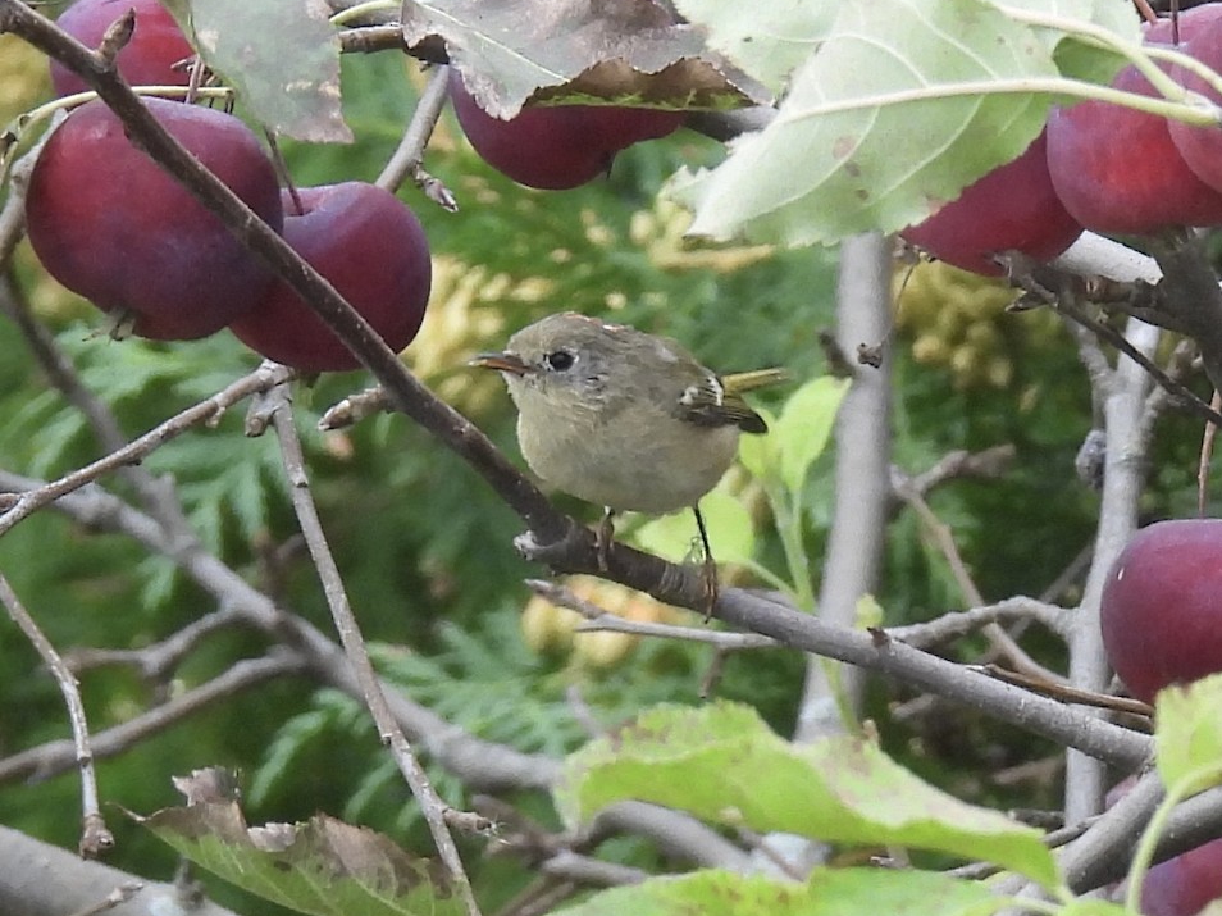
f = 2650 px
I need to know which is nearer the camera, the dark red apple seen at [149, 219] or the thin twig seen at [360, 651].
The dark red apple.
Can you tell how far the point at [892, 127] is from the camera?
46.4 centimeters.
Can you tell how far the point at [265, 41] is from the camera?
49.6 centimeters.
Is the separation between the point at [839, 121] and the camera under 60 centimeters?
Yep.
How far away does the point at [392, 273] sit from the point where this was shot?
57.6 centimeters.
